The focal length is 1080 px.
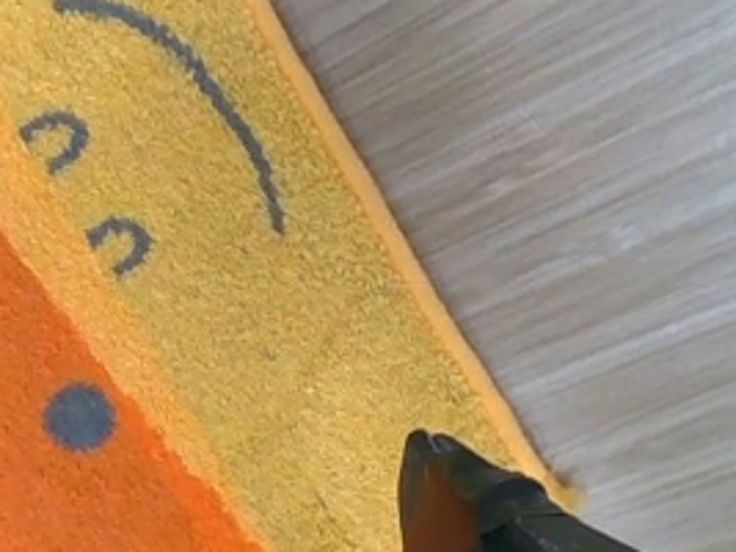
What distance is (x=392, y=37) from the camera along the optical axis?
0.235 m

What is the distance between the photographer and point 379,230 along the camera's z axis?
244 millimetres

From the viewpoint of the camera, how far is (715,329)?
0.239m

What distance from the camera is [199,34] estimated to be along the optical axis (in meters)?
0.241

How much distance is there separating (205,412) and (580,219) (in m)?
0.097

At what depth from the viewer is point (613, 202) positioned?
23.6cm

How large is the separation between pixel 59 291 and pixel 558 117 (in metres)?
0.122

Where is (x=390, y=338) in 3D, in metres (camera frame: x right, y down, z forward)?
(0.004, 0.014, 0.250)

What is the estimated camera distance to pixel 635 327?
241mm

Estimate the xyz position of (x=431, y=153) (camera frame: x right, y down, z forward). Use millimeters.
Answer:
(13, -26, 239)

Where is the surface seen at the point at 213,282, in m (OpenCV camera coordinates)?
(-0.037, 0.002, 0.253)

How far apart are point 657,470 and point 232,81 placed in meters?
0.126

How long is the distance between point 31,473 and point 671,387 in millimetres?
156

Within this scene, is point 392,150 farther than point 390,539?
No

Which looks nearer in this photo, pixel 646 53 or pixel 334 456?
pixel 646 53

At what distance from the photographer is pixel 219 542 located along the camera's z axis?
0.877 feet

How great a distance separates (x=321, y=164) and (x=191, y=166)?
30 mm

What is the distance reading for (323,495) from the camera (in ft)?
0.855

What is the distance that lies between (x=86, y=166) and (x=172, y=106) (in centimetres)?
2.6

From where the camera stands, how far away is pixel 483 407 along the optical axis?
250 millimetres
